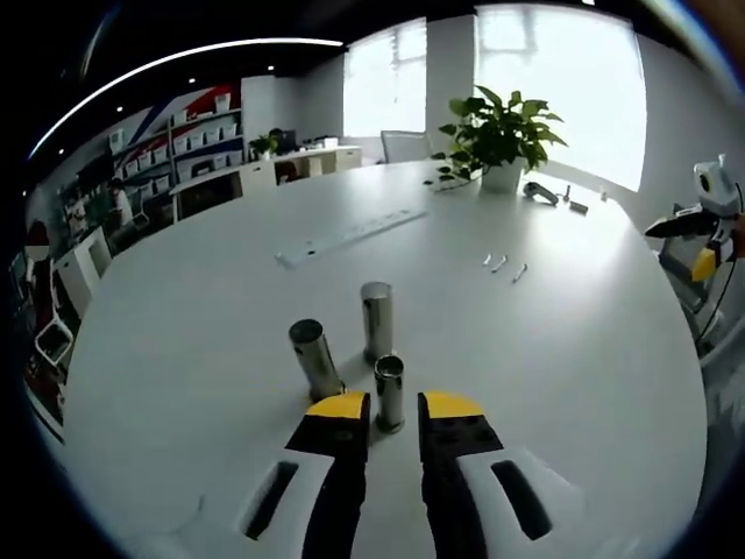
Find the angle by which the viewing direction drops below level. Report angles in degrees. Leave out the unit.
34
